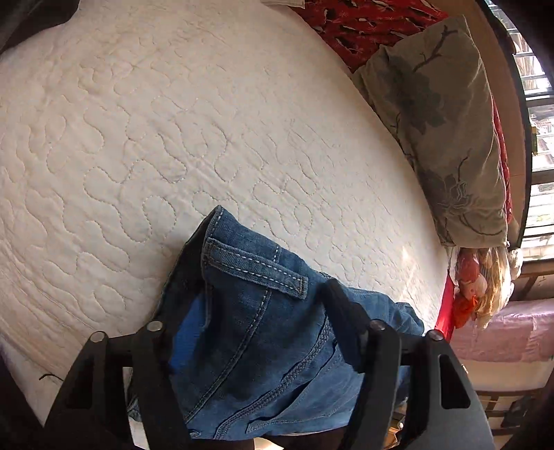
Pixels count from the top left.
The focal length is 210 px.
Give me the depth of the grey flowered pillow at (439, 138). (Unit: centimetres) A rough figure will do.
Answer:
Close to 28 cm.
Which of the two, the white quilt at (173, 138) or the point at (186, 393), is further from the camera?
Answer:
Looks like the white quilt at (173, 138).
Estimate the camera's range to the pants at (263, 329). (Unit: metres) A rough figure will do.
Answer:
0.10 m or so.
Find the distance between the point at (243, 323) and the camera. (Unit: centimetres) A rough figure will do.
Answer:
About 10 cm.
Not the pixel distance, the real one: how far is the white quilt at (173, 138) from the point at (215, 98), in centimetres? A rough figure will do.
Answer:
5 cm or so.
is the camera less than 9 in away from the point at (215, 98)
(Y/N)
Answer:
Y
